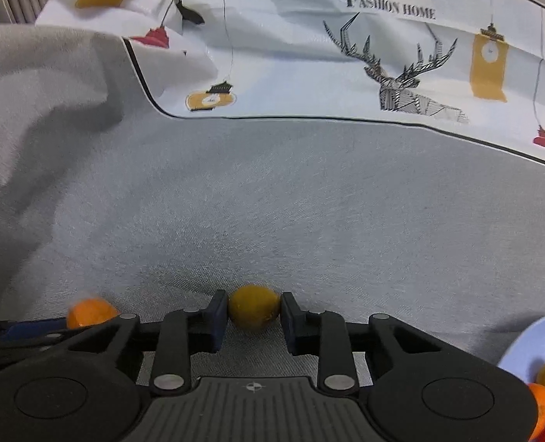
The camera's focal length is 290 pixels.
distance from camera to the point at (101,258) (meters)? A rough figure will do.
Roughly 0.21 meters

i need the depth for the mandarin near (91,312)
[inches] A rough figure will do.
Roughly 6 inches

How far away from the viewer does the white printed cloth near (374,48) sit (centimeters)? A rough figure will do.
Roughly 33 centimeters

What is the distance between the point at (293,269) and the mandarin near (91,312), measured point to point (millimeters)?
Roughly 135 millimeters

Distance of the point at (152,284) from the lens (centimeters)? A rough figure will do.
Roughly 19 centimeters

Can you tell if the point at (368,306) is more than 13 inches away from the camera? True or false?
False

